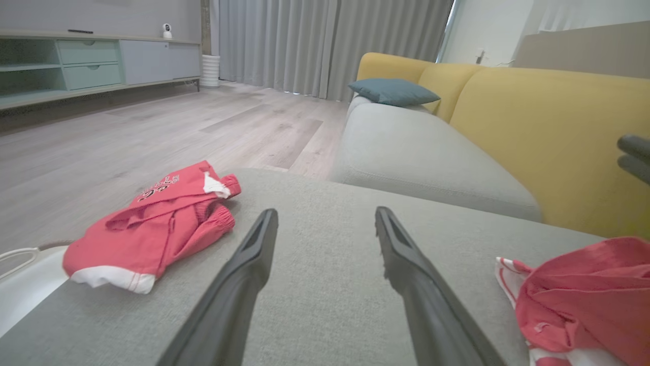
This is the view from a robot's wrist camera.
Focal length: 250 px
pixel (585,94)/pixel (393,21) closer to camera: Pixel (585,94).
pixel (366,21) depth value: 10.3 feet.
distance pixel (366,21) to pixel (252,26): 5.1 feet.
